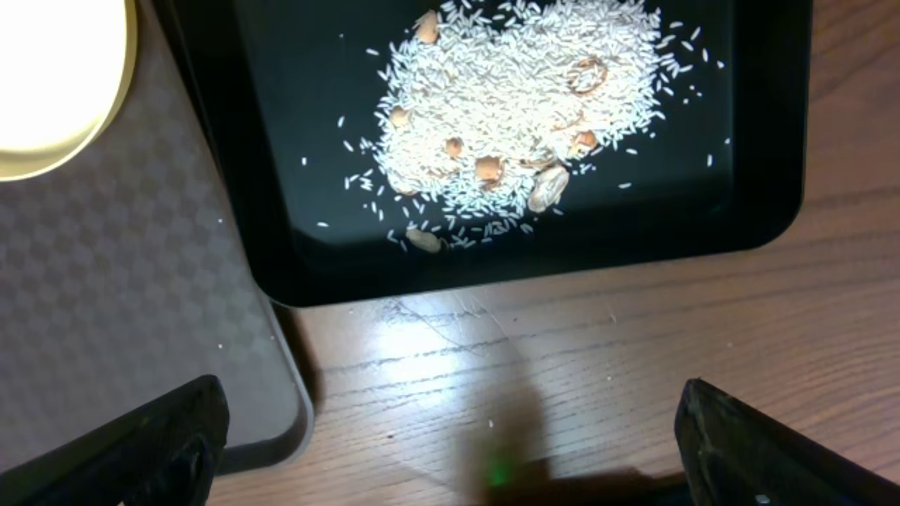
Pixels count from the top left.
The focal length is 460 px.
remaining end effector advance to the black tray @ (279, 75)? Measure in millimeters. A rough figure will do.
188 mm
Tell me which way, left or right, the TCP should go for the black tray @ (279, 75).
left
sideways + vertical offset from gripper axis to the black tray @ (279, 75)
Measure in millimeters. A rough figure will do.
91 mm left, 56 mm up
